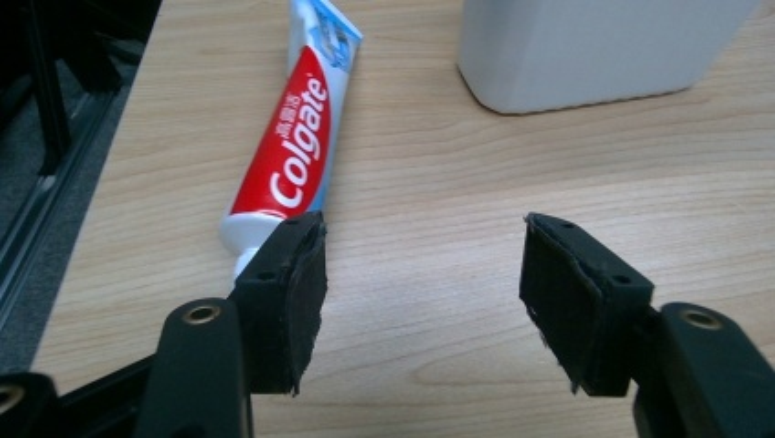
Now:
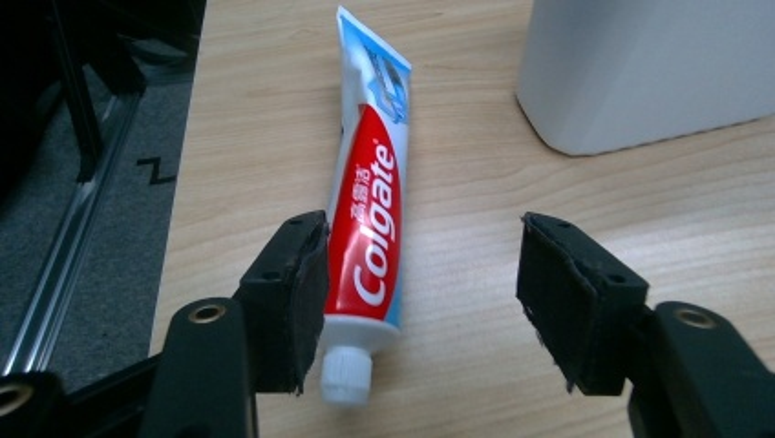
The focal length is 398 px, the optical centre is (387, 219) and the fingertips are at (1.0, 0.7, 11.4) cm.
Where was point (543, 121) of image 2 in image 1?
[478, 81]
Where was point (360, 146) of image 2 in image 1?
[295, 78]
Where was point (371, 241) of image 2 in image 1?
[293, 154]
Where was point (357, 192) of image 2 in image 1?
[285, 114]
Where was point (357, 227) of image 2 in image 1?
[280, 141]
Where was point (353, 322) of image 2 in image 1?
[265, 220]
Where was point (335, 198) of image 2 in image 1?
[265, 123]
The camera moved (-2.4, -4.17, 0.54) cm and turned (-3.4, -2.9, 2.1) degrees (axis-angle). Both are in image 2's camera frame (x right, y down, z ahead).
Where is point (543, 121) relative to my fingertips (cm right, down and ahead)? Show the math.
Same point in image 1: (478, 81)
Lens distortion: small
With the camera's turn undone = (478, 81) rotated by (3.4, 2.9, -2.1) degrees = (496, 48)
Shift in y = 48 - 121 = -73 px
Pixels from centre = 48 - 219 = -171 px
Depth = (focal length * move down - pixels from centre * move ahead) / shift = (398 * (-4.17) - (-171) * 0.54) / (-73) = (-1659.66 - (-92.34)) / (-73) = -1567.32 / (-73) = 21.5 cm
Right of the camera = (x - centre x) * depth / focal length = (543 - 387) * 21.5 / 398 = 8.4 cm
Down from the camera = (y - centre y) * depth / focal length = (121 - 219) * 21.5 / 398 = -5.3 cm
From the fingertips = (right, down, depth) - fingertips = (8.4, -5.3, 21.5) - (1.0, 0.7, 11.4) = (7.4, -6.0, 10.1) cm
Between the fingers? no
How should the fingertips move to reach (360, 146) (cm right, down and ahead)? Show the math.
Same point in image 1: (295, 78)
Lens distortion: small
With the camera's turn undone = (295, 78) rotated by (3.4, 2.9, -2.1) degrees = (309, 56)
Shift in y = 56 - 146 = -90 px
Pixels from centre = 56 - 219 = -163 px
Depth = (focal length * move down - pixels from centre * move ahead) / shift = (398 * (-4.17) - (-163) * 0.54) / (-90) = (-1659.66 - (-88.02)) / (-90) = -1571.64 / (-90) = 17.5 cm
Right of the camera = (x - centre x) * depth / focal length = (360 - 387) * 17.5 / 398 = -1.2 cm
Down from the camera = (y - centre y) * depth / focal length = (146 - 219) * 17.5 / 398 = -3.2 cm
From the fingertips = (right, down, depth) - fingertips = (-1.2, -3.2, 17.5) - (1.0, 0.7, 11.4) = (-2.2, -3.9, 6.1) cm
Between the fingers? no
